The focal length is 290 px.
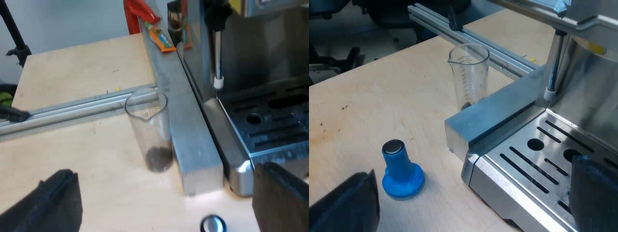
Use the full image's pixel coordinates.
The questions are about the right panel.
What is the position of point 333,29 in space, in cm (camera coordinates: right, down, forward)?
(-103.0, -69.9, 227.0)

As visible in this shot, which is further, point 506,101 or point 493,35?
point 493,35

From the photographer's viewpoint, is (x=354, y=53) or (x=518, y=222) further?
(x=354, y=53)

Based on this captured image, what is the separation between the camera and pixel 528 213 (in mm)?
282

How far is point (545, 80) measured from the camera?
1.183 ft

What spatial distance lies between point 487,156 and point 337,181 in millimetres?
200

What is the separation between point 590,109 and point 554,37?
89mm

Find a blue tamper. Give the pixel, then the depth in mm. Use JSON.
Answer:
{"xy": [400, 170], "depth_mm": 339}

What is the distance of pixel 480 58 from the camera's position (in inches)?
16.18

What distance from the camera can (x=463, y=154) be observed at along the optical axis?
380mm

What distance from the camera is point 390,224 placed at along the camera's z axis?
335mm

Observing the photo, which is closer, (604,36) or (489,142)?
(604,36)

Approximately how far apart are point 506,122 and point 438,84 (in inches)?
7.58

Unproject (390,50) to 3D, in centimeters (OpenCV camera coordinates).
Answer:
(-52.9, -48.3, 202.2)

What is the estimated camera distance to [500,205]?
0.312 meters

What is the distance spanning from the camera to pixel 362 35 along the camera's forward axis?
86.21 inches

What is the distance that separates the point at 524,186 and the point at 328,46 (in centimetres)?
215.0

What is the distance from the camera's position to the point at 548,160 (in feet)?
1.050
